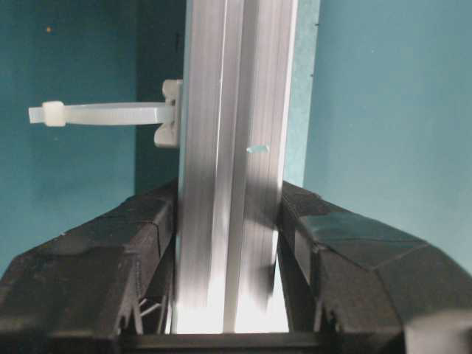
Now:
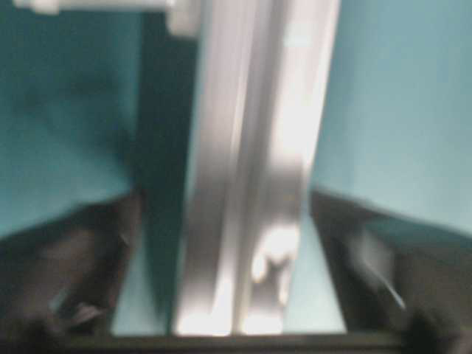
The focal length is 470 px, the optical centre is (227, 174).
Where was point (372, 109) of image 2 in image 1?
[349, 160]
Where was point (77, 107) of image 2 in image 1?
[82, 170]
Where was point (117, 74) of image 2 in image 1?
[117, 140]
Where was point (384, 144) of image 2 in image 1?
[362, 191]
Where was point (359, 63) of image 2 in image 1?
[335, 120]
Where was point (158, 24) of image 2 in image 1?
[152, 95]
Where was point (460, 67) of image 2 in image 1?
[428, 119]
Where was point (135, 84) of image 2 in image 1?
[133, 148]
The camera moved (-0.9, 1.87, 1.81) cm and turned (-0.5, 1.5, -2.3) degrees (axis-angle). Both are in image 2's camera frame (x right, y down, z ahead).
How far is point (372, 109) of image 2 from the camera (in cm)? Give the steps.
Same point in image 1: (349, 160)
Lens distortion: small
Corrected for the turn = (349, 160) rotated by (0.5, -1.5, 2.3) degrees = (337, 161)
Shift in y = 161 − 109 = 52 px
Pixels from centre = 161 − 174 = -13 px
Depth = (focal length × move down − pixels from centre × move ahead) ÷ shift = (470 × 1.87 − (-13) × 1.81) ÷ 52 = (878.9 − (-23.53)) ÷ 52 = 902.43 ÷ 52 = 17.4 cm
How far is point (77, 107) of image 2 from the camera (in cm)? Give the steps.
Same point in image 1: (82, 170)
Lens distortion: small
Corrected for the turn = (82, 170) rotated by (0.5, -1.5, 2.3) degrees = (69, 160)
Shift in y = 160 − 107 = 53 px
Pixels from centre = 160 − 174 = -14 px
Depth = (focal length × move down − pixels from centre × move ahead) ÷ shift = (470 × 1.87 − (-14) × 1.81) ÷ 53 = (878.9 − (-25.34)) ÷ 53 = 904.24 ÷ 53 = 17.1 cm
